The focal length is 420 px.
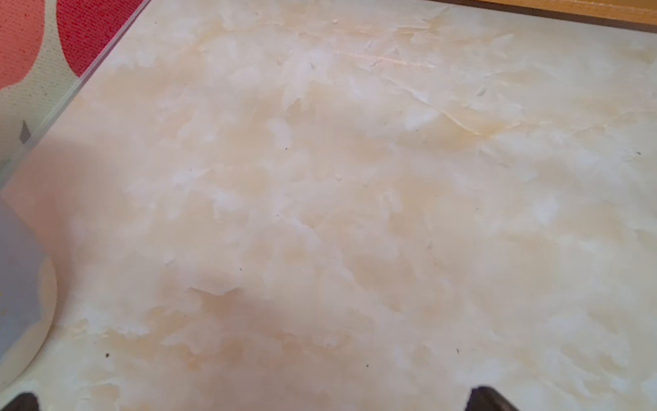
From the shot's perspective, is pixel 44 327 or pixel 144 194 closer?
pixel 44 327

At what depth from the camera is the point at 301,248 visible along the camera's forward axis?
8.91 inches

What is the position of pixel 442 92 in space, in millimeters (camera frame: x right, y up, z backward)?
(71, 70, -289)

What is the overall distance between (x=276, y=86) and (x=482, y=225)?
0.150 m

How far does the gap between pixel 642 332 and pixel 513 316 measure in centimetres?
5.2

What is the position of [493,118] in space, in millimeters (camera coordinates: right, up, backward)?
(98, 52, -281)

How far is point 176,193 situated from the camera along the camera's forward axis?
23.7 cm

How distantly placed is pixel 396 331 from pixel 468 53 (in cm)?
19.5

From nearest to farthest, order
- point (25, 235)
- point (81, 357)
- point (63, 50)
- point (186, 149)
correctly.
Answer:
point (25, 235) < point (81, 357) < point (186, 149) < point (63, 50)

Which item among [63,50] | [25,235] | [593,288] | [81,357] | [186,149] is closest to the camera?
[25,235]

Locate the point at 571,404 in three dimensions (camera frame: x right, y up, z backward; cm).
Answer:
(9.7, -7.6, -20.2)

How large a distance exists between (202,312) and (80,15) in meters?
0.282

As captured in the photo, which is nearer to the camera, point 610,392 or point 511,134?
point 610,392

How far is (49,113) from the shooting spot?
318 millimetres

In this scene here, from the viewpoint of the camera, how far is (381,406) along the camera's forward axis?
0.194m

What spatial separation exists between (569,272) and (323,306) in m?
0.120

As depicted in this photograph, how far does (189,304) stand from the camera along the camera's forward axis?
0.206m

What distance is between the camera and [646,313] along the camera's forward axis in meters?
0.225

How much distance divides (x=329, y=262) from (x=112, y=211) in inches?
5.06

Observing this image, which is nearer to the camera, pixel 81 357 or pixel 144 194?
pixel 81 357

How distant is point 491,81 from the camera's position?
11.67 inches

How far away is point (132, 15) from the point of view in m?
0.388

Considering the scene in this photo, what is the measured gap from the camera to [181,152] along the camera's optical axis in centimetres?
25.2
